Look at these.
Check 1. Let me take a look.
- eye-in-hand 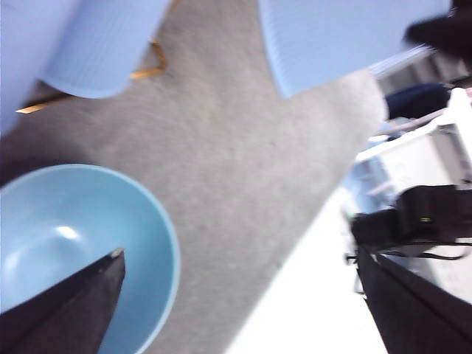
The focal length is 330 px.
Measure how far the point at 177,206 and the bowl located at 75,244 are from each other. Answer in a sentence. Measured in 3D, the distance from the point at 177,206 to the bowl located at 75,244 is 10.1 centimetres.
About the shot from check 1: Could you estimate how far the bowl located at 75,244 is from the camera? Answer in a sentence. The z-distance from the camera to the bowl located at 75,244 is 23.3 centimetres.
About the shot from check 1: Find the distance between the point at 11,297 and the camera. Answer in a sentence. Along the camera's viewing axis, the point at 11,297 is 20.0 centimetres out.
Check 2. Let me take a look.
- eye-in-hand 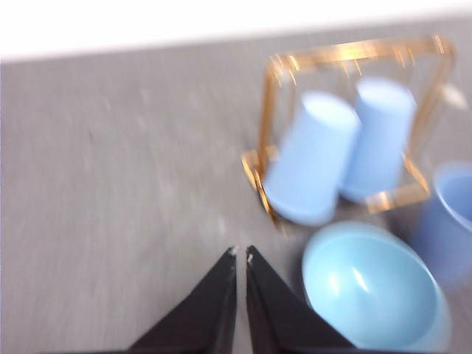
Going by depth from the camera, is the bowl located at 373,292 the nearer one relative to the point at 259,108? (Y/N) Y
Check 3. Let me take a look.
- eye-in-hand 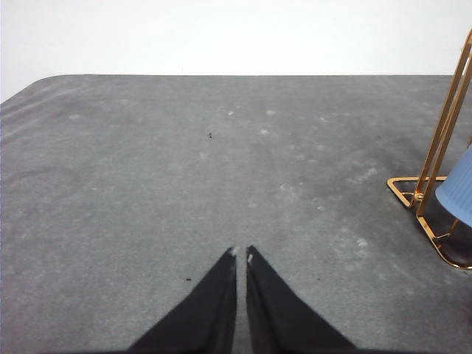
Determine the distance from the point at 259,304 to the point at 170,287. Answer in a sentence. The segment joining the point at 259,304 and the point at 170,287 has a length of 18.8 centimetres.
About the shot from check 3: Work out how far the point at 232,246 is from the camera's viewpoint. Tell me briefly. The point at 232,246 is at a depth of 29.2 centimetres.
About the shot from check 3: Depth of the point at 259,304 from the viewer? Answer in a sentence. The camera is separated from the point at 259,304 by 8.6 centimetres.
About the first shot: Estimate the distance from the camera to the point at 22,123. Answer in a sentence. The point at 22,123 has a depth from the camera of 24.1 centimetres.
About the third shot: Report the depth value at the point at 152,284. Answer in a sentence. The photo places the point at 152,284 at a depth of 25.9 centimetres.
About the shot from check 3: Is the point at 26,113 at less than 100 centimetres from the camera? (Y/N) Y
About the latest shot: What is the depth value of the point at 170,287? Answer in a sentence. Seen from the camera, the point at 170,287 lies at a depth of 25.7 centimetres.
